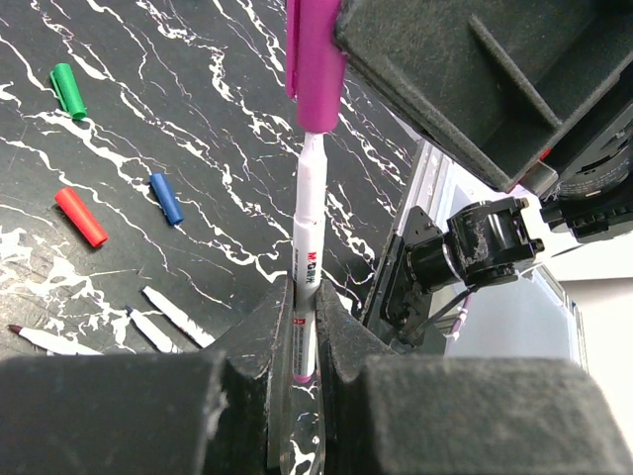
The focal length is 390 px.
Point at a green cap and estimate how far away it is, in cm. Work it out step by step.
Pixel: (62, 78)
Endpoints: (57, 64), (77, 119)
Apparent size = √((77 − 57)² + (119 − 64)²) = 59 px
Actual size ≈ 4.3 cm
Depth = focal length × actual size / apparent size = 390 × 4.3 / 59 = 28.4 cm
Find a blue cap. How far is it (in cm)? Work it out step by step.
Pixel: (163, 190)
Endpoints: (156, 174), (178, 222)
Apparent size = √((178 − 156)² + (222 − 174)²) = 53 px
Actual size ≈ 4.2 cm
Depth = focal length × actual size / apparent size = 390 × 4.2 / 53 = 30.9 cm
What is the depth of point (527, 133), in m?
0.118
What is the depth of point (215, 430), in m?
0.042
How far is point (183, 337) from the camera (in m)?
0.284
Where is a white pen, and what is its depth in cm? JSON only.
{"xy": [55, 343], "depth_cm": 23.0}
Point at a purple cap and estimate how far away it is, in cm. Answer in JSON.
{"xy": [315, 63], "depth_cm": 8.5}
